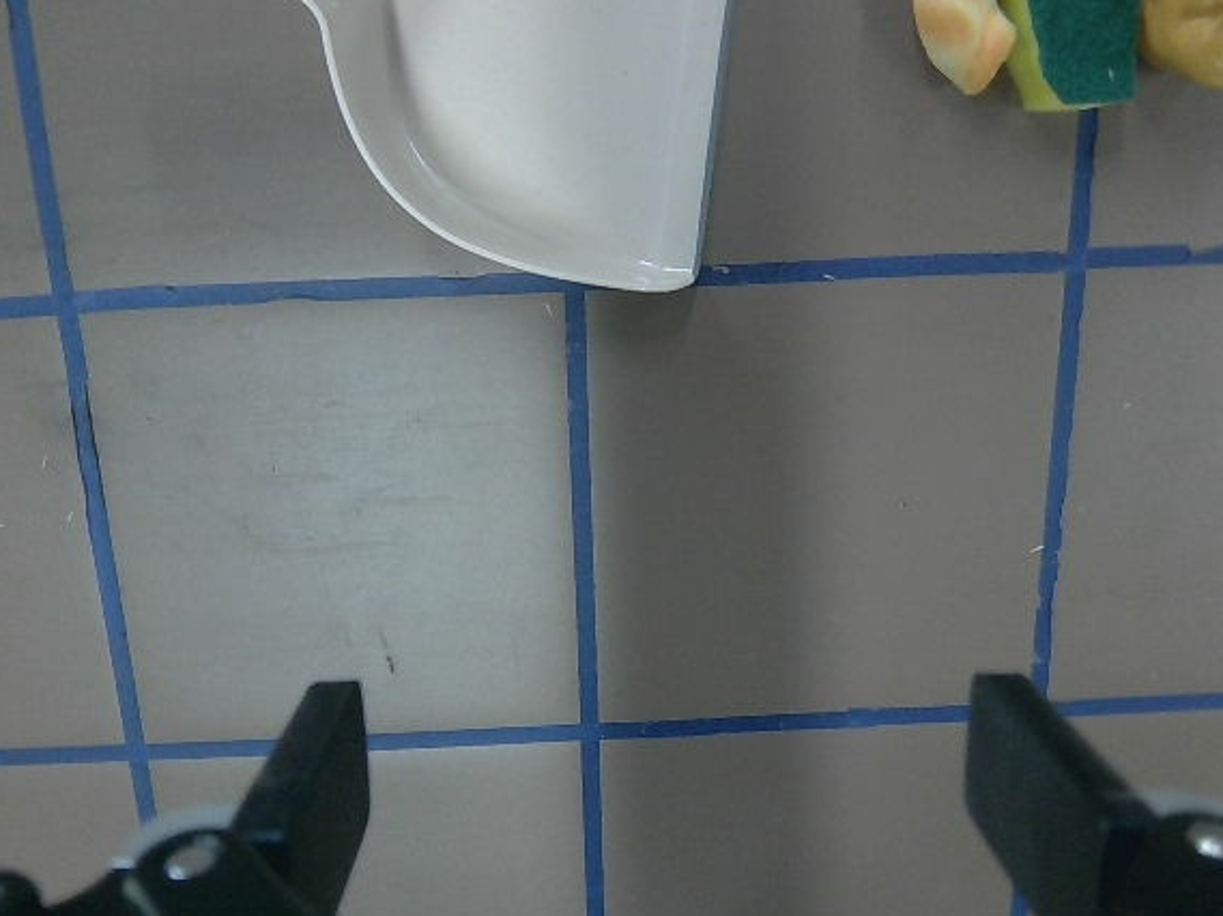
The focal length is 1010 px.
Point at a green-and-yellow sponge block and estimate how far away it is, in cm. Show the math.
Location: (1075, 13)
Edge pixels: (1017, 36), (1135, 36)
Size in pixels = 1135 - 1017 = 118 px
Real size ≈ 5.0 cm
Depth = focal length * real size / size in pixels = 1010 * 5.0 / 118 = 42.8 cm
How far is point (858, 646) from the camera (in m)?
0.521
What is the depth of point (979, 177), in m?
0.465
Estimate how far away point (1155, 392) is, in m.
0.491
